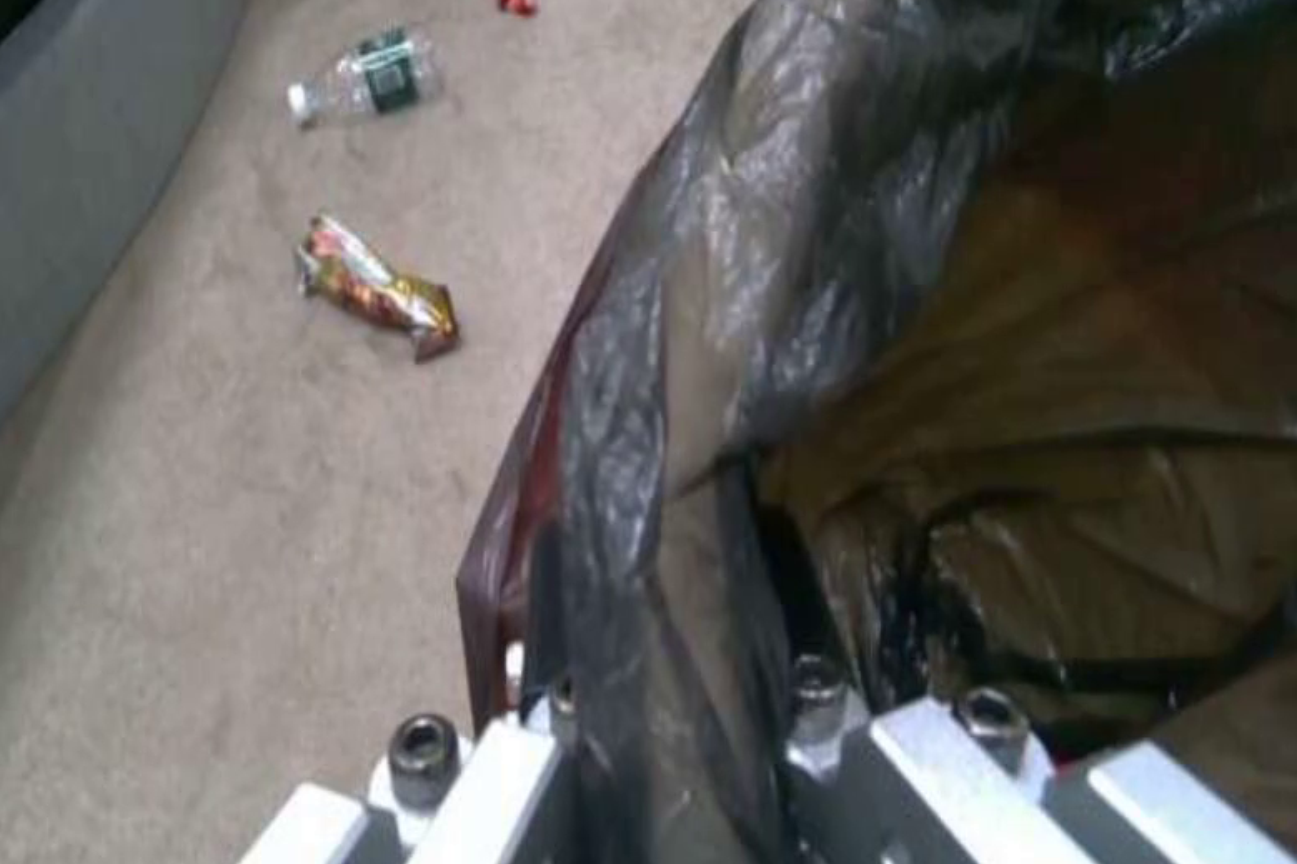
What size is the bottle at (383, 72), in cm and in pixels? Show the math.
Actual span ≈ 19.2 cm
Edge pixels: (290, 109), (436, 53)
Span in pixels = √((436 - 290)² + (109 - 53)²) = 156 px
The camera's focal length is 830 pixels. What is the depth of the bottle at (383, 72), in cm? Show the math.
Distance from the camera = focal length · actual span / span in pixels = 830 · 19.2 / 156 = 102.2 cm
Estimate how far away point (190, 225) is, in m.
0.974
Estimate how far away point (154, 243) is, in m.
0.954
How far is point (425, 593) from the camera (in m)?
0.632
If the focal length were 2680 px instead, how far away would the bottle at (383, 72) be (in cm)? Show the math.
Distance from the camera = focal length · actual span / span in pixels = 2680 · 19.2 / 156 = 329.8 cm
